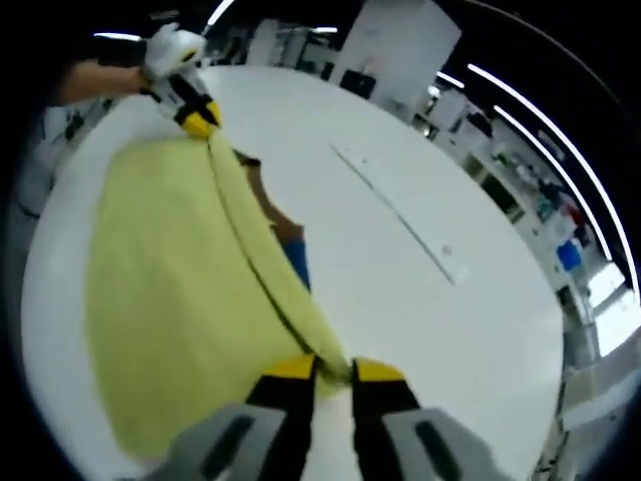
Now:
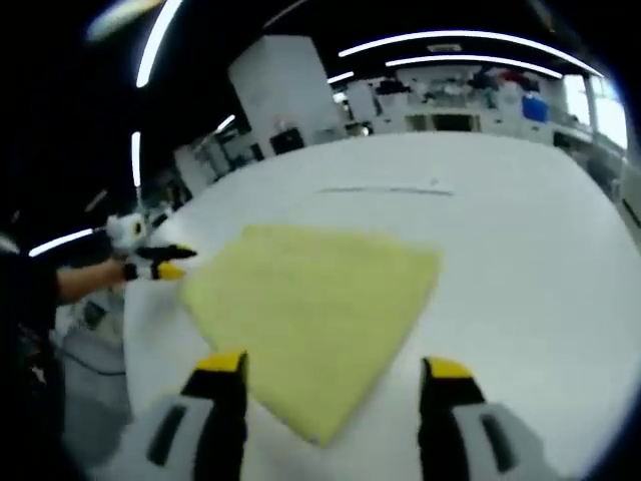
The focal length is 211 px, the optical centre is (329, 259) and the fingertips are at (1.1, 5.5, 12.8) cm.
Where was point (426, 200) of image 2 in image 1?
[425, 266]
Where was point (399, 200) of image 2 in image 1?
[397, 239]
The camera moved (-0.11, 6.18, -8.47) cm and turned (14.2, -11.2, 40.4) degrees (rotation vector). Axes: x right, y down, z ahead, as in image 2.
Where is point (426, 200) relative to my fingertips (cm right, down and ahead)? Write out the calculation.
Same point in image 1: (425, 266)
Lens distortion: too large to triangulate
Depth ≈ 29.4 cm
Right of the camera ≈ 15.1 cm
Down from the camera ≈ -9.1 cm
Offset = (right, down, depth) − fingertips = (15.1, -9.1, 29.4) − (1.1, 5.5, 12.8) = (14.0, -14.6, 16.6) cm
Is that point where the fingertips would close? no
